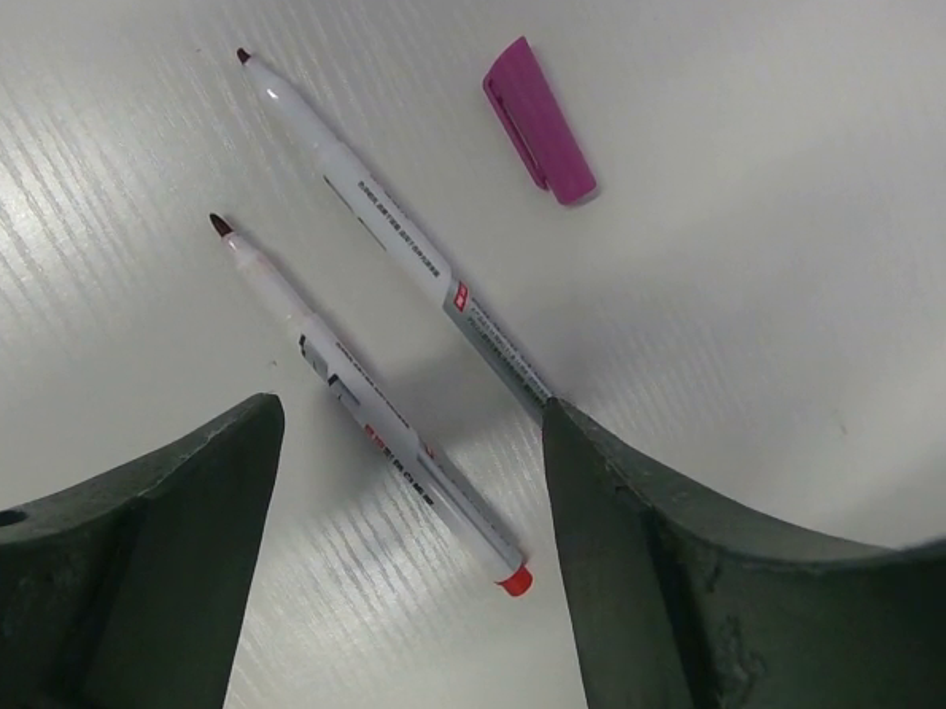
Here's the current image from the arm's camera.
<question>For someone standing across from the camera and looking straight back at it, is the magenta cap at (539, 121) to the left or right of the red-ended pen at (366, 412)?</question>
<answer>left</answer>
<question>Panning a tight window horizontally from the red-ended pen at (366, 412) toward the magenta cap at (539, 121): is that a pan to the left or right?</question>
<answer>right</answer>
